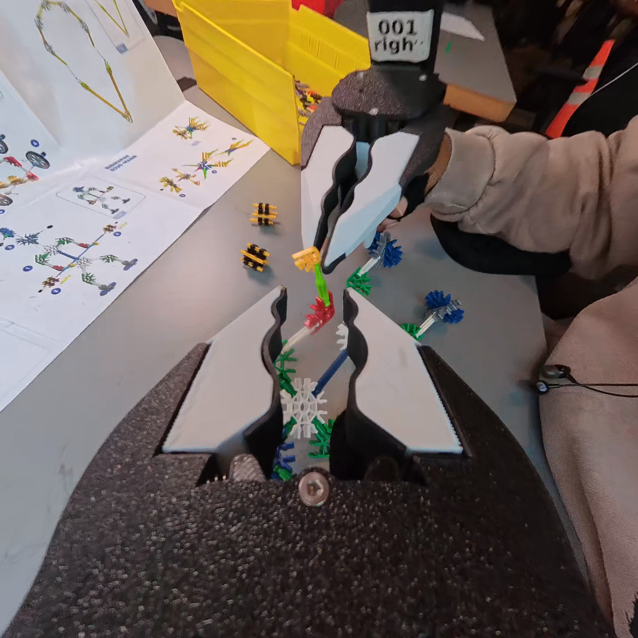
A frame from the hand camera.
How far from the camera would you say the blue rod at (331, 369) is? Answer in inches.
about 8.1 inches
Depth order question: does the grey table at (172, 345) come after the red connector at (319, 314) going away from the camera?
yes
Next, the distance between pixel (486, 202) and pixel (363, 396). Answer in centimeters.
about 29.0 centimeters
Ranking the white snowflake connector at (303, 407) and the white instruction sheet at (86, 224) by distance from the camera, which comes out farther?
the white instruction sheet
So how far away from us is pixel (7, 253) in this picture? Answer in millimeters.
about 237 millimeters
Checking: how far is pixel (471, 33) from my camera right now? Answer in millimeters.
about 759 millimeters
